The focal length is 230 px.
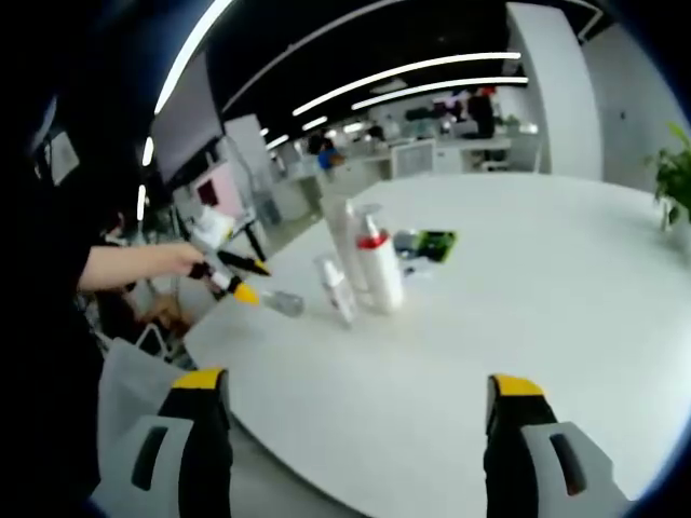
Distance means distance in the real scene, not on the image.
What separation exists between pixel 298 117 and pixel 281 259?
5.304m

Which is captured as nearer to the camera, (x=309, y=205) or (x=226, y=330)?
(x=226, y=330)

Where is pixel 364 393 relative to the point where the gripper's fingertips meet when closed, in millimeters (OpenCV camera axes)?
(-5, 93, 122)

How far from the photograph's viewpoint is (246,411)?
25.6 cm

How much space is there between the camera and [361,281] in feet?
1.165

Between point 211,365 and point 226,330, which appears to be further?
point 226,330

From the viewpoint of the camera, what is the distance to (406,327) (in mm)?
321

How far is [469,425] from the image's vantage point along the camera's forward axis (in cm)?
17.5

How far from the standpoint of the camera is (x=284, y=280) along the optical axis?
1.830 feet

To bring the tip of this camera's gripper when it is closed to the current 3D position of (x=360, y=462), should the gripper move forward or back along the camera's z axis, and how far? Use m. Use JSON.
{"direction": "forward", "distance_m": 0.047}

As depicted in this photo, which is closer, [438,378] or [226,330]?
[438,378]

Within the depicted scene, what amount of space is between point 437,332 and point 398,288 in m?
0.088

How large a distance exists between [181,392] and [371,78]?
18.106ft

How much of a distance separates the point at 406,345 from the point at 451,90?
5199 millimetres

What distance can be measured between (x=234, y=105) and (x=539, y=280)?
16.735ft

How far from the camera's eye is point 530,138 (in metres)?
1.328

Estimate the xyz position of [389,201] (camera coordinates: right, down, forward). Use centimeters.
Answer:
(11.6, -26.7, 85.2)

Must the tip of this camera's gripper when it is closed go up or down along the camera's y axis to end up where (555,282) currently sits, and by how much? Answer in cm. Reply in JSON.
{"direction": "up", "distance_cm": 3.6}

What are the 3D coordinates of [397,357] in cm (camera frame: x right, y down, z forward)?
(5.0, 11.4, 28.1)

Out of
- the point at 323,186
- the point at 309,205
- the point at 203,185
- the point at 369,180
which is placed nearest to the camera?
the point at 203,185

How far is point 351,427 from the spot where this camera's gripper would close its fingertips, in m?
0.150

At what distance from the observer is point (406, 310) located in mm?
351

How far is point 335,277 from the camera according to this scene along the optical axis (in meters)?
0.310

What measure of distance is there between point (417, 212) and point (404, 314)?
0.431 m

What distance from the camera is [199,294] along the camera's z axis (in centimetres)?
147.2

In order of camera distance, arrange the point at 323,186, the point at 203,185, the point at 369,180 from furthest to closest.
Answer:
the point at 323,186 > the point at 369,180 > the point at 203,185

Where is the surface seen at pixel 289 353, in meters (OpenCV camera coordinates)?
(-0.111, 0.133, 0.341)
